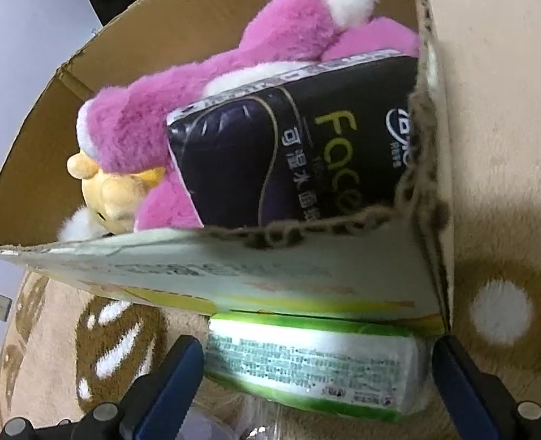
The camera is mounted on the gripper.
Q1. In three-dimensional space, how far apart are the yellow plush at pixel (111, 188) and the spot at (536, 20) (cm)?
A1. Estimated: 28.6 cm.

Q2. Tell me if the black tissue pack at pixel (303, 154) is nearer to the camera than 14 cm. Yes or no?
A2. yes

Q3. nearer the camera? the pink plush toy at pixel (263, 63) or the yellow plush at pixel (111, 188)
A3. Pretty sure it's the pink plush toy.

